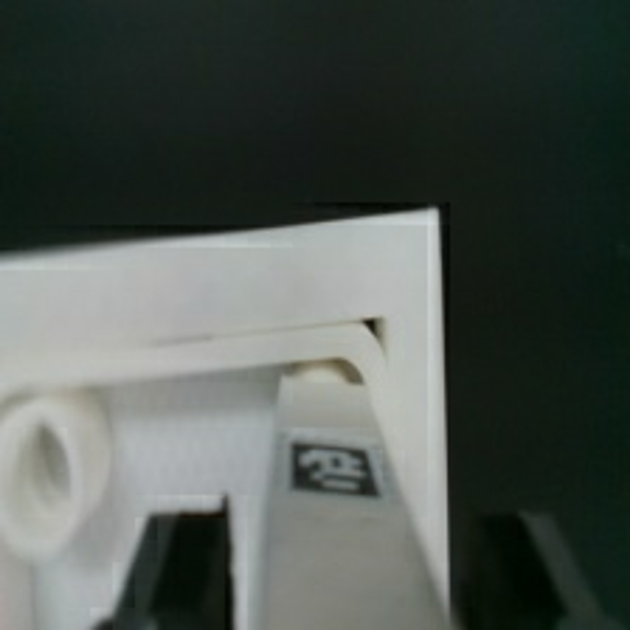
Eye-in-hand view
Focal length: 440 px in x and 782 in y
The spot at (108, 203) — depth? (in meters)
about 0.181 meters
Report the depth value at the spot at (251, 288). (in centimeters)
about 15.8 centimeters
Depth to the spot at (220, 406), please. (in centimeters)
about 18.6 centimeters
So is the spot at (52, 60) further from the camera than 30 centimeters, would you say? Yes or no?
no
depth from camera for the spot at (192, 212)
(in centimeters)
about 18.2 centimeters
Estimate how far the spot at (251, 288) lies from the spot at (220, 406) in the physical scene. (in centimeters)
about 4.2 centimeters
